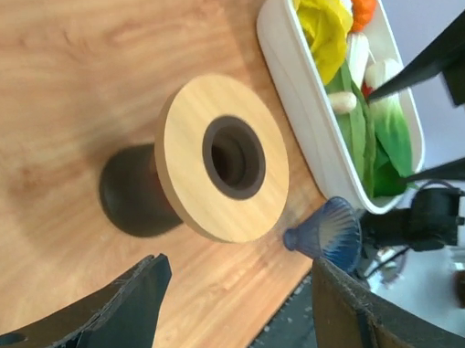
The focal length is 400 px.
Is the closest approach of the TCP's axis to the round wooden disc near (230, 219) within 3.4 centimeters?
No
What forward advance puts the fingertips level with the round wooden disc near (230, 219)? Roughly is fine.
~3 inches
